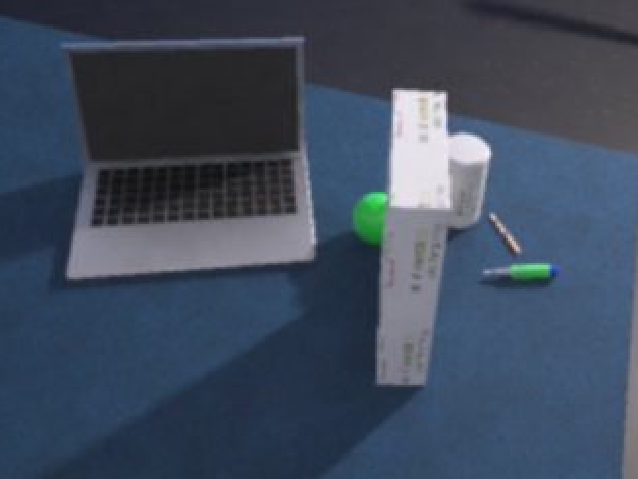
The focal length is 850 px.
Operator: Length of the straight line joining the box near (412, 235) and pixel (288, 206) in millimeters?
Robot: 389 mm
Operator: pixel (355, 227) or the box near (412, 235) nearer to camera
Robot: the box near (412, 235)
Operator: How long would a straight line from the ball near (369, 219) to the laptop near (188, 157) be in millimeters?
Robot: 297 mm
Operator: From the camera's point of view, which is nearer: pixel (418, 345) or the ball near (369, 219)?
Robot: pixel (418, 345)
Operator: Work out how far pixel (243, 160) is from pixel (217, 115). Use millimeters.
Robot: 81 mm
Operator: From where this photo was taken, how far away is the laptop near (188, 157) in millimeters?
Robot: 1234 mm
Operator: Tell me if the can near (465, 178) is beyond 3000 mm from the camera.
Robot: no
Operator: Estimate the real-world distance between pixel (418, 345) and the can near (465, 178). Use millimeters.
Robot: 259 mm
